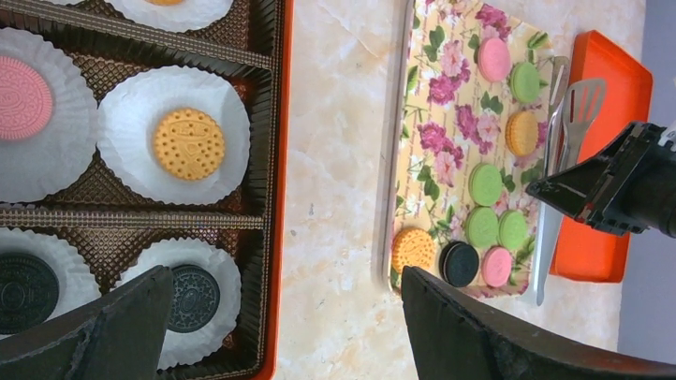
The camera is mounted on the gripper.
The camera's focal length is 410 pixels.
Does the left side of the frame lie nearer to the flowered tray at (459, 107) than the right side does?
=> no
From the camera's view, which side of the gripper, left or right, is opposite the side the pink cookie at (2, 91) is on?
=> right
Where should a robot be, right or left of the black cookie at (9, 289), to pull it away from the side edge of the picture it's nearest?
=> right
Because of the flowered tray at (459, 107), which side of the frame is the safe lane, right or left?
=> left
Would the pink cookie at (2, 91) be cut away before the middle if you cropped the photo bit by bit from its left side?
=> yes
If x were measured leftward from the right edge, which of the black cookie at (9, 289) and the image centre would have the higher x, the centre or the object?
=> the object
